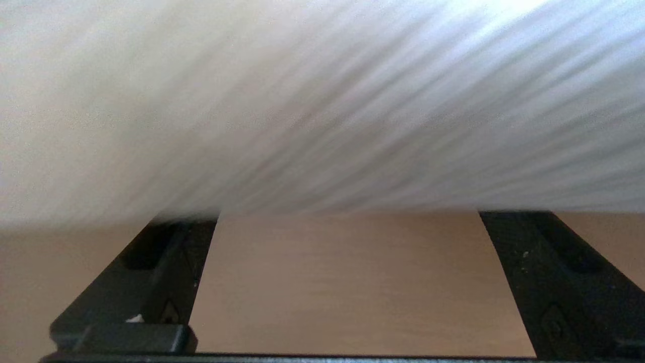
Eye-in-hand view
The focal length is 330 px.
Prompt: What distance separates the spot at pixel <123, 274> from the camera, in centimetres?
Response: 7.1 centimetres

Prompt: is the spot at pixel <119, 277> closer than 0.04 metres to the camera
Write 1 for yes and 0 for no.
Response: 0

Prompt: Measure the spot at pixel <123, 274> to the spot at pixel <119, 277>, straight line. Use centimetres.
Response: 0.1 centimetres

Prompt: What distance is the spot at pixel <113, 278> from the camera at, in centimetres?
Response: 7.0 centimetres

